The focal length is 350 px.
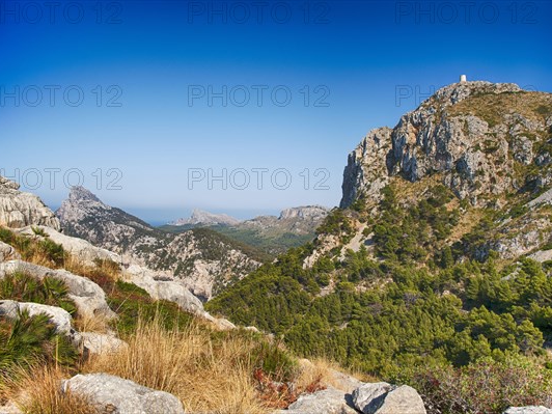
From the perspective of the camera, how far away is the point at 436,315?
44759 mm

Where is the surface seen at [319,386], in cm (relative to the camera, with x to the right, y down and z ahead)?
(62, 256, 494)

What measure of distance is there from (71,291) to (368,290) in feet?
186

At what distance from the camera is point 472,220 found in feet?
222

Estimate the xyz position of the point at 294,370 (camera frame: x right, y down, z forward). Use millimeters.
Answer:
(278, 2472, 5242)

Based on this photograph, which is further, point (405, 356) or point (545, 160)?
point (545, 160)

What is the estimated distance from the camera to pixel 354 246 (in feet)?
237

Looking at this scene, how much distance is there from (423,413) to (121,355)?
3237 mm

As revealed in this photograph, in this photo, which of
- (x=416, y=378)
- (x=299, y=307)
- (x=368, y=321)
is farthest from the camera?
(x=299, y=307)

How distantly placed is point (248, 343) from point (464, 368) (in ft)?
11.1

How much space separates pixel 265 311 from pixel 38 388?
54.6 m

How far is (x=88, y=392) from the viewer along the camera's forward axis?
280cm

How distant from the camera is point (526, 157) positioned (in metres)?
71.3

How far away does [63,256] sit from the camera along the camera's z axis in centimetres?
1030

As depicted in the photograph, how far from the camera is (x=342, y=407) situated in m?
4.09

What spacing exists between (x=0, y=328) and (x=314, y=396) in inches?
137

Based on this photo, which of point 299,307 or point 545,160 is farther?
point 545,160

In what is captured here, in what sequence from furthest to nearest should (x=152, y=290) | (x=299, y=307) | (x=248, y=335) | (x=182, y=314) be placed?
(x=299, y=307) → (x=152, y=290) → (x=182, y=314) → (x=248, y=335)

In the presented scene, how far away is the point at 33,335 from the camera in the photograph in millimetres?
3607

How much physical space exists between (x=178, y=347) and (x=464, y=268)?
60.6 meters

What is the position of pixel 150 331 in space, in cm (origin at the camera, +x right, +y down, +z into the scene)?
(-150, 150, 425)

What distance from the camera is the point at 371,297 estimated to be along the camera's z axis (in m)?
53.6

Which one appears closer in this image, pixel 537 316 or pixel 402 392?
pixel 402 392
